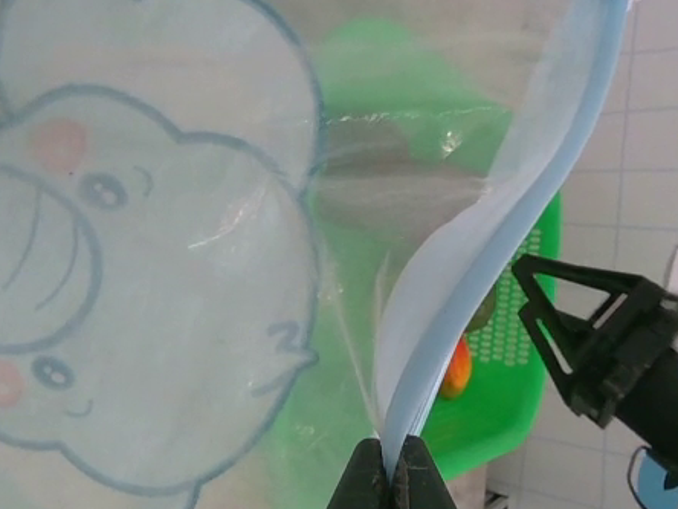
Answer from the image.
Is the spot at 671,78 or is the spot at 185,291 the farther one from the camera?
The farther one is the spot at 671,78.
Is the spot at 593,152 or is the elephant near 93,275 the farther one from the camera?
The farther one is the spot at 593,152.
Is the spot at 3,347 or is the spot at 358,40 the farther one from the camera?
The farther one is the spot at 358,40.
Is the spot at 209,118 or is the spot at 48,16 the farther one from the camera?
The farther one is the spot at 209,118.
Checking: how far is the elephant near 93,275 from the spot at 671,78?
Looks like 0.675 m.
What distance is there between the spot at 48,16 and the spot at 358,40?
Somewhere around 0.207 m.
